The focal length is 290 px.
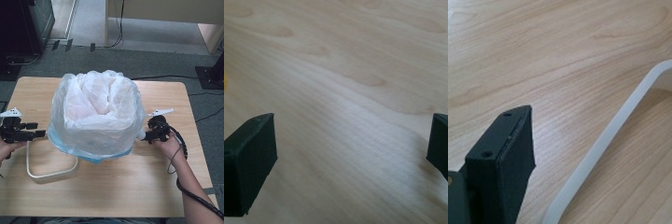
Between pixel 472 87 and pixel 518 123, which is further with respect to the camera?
pixel 472 87

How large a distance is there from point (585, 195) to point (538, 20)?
0.132 m

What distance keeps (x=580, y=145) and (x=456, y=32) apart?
0.108 meters

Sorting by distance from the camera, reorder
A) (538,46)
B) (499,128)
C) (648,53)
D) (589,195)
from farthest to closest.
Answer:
(648,53) → (538,46) → (589,195) → (499,128)

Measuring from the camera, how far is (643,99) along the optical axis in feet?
0.646

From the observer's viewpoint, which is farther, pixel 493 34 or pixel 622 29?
pixel 622 29

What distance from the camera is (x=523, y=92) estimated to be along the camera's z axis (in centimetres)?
17.7

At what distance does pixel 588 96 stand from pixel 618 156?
0.044m

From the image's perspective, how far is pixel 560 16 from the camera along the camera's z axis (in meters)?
0.222

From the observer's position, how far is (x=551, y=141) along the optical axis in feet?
0.538

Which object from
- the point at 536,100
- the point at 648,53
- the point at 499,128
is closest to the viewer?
the point at 499,128

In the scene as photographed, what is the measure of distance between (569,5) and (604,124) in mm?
110

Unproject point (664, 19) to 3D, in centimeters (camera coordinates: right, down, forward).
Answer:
(9.7, -8.6, 25.5)

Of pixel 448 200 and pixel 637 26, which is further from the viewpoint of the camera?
pixel 637 26

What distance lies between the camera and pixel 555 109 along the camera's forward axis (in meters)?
0.176

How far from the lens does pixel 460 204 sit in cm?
6.3

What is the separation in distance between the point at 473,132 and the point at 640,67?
129 millimetres

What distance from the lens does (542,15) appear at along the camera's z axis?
0.716ft

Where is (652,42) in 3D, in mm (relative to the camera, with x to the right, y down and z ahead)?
(78, -58, 232)

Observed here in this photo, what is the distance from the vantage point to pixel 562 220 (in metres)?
0.142

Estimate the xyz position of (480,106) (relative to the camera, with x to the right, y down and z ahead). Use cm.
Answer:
(-4.4, -0.3, 16.6)

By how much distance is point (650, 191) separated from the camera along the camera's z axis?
0.527 feet
